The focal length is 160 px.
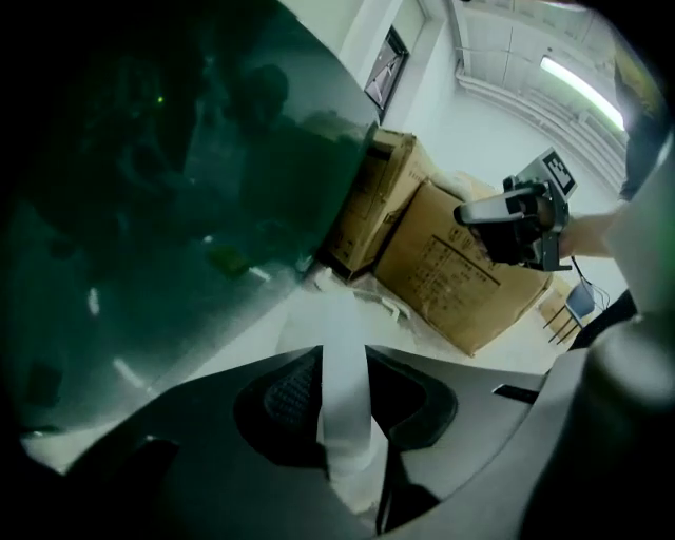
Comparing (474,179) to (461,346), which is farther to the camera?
(461,346)

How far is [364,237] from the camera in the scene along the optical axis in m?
0.525

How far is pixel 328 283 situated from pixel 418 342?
38.7cm

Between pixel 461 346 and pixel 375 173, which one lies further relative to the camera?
pixel 461 346

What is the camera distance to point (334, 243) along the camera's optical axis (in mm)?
622

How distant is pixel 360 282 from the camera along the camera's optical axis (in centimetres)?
68.8

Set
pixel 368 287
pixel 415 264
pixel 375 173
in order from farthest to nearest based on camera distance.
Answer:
pixel 368 287 → pixel 415 264 → pixel 375 173

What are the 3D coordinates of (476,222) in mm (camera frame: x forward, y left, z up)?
(138, -149, 52)

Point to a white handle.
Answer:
(343,369)

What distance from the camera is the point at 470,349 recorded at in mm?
489

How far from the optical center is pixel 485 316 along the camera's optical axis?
427mm

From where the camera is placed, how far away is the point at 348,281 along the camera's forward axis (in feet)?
2.075

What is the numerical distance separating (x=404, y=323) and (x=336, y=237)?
417mm

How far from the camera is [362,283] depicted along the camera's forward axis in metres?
0.690

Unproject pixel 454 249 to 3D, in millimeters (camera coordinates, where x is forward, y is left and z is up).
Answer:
(463, -382, 69)

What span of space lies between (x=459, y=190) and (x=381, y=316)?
51.8cm

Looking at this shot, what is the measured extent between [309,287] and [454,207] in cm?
56.2

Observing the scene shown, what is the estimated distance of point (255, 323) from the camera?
396mm
